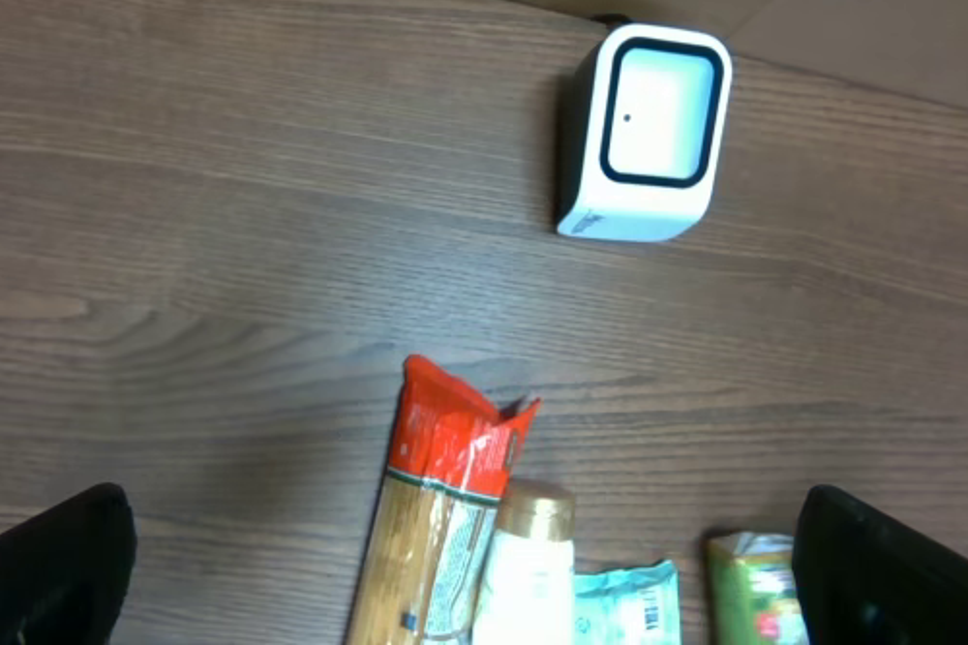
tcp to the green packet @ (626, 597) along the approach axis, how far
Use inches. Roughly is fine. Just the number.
8

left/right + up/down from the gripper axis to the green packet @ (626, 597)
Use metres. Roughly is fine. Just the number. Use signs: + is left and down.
(-0.11, 0.28)

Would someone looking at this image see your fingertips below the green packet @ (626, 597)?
no

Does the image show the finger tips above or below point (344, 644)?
above

